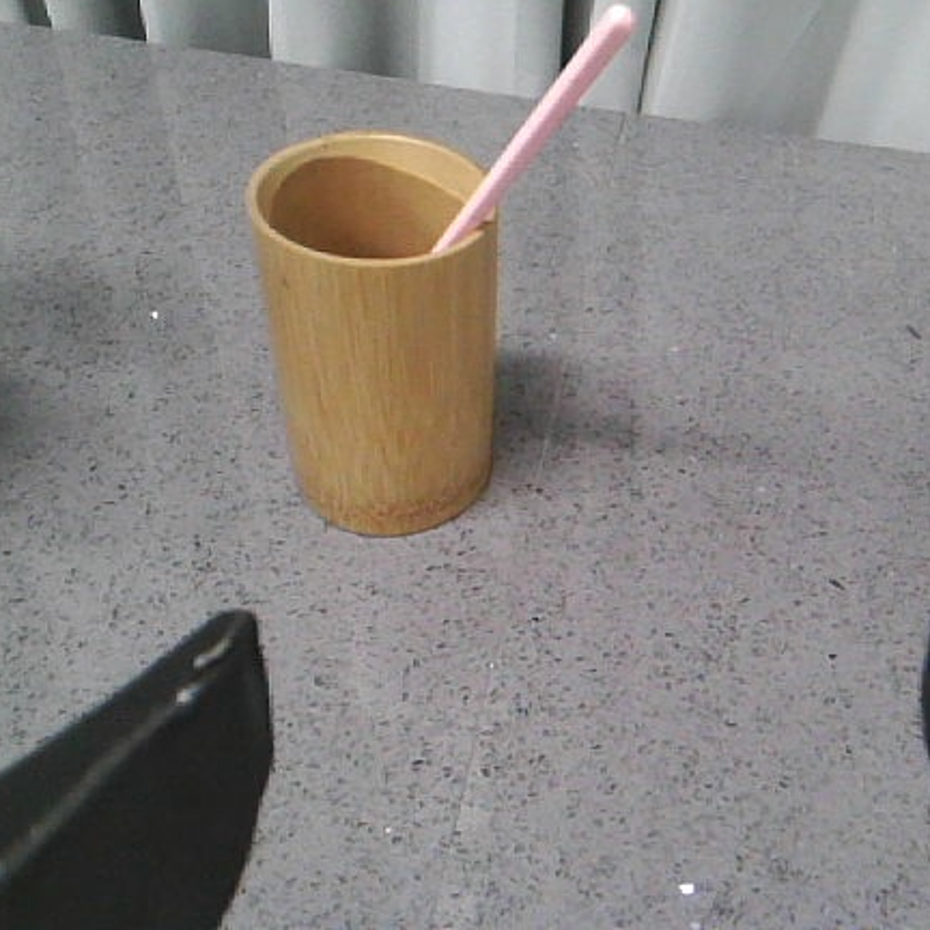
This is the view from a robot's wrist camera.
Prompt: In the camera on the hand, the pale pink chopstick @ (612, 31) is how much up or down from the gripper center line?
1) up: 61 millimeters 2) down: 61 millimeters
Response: 1

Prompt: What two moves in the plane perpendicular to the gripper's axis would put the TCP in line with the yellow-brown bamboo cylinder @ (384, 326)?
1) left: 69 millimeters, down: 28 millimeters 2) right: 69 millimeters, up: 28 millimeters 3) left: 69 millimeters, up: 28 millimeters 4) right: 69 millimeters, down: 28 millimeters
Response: 1

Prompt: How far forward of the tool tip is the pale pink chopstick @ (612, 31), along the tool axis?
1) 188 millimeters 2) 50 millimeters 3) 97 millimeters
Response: 1

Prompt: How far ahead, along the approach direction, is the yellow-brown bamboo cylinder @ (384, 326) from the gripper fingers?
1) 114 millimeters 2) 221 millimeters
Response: 2

